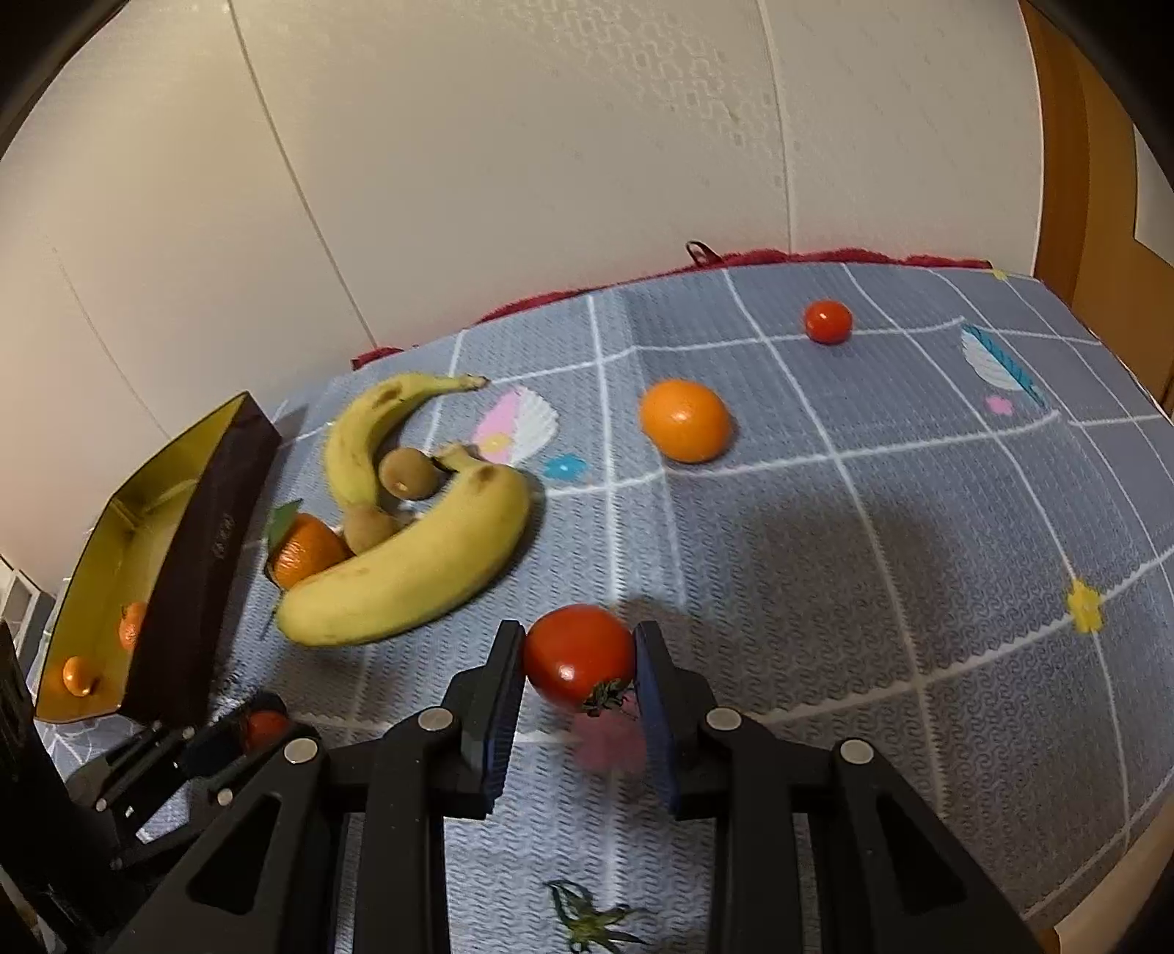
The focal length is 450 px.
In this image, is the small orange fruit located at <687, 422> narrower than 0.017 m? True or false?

false

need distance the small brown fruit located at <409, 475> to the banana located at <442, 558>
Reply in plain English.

Estimated: 0.070 m.

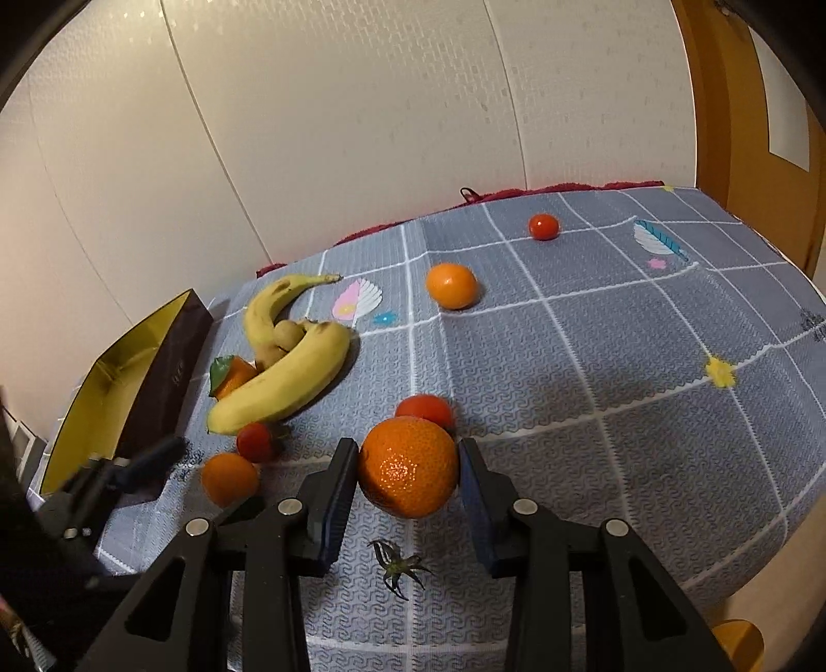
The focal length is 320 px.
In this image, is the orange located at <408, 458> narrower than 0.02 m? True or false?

false

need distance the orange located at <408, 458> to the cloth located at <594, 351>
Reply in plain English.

Estimated: 0.146 m.

